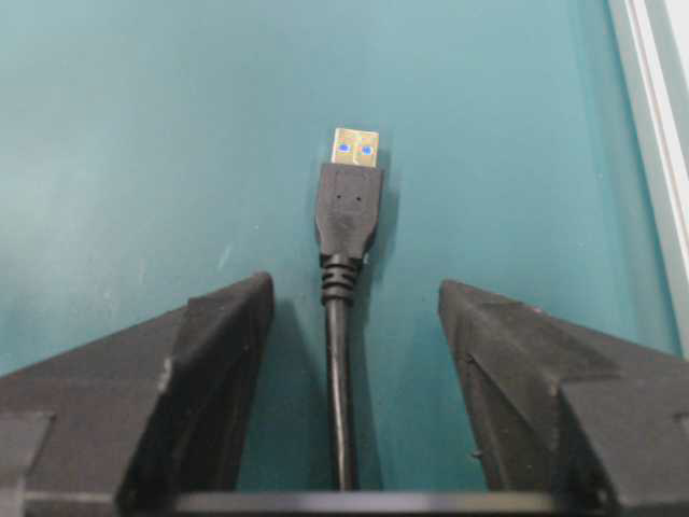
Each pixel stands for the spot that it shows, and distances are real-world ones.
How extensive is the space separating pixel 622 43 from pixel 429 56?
53mm

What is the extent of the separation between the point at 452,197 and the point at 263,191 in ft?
0.145

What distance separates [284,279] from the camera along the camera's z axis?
155 millimetres

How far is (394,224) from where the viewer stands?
160 millimetres

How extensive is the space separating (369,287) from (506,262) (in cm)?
3.2

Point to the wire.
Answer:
(342, 357)

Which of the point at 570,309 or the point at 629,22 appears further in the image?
the point at 629,22

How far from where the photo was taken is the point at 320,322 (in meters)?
0.159

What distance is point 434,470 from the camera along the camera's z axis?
0.144m

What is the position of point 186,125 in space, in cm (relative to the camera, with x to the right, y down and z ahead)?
(-3.7, -3.4, 16.8)

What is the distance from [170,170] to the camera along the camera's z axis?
16.2cm

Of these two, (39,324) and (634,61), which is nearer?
(39,324)

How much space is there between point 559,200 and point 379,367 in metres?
0.061

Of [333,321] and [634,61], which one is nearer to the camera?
[333,321]

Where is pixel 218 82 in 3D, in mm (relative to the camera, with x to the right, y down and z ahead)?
(-30, -46, 175)

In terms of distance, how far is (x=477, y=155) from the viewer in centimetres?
17.0

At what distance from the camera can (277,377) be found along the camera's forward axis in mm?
158

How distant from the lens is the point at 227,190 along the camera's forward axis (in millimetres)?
161
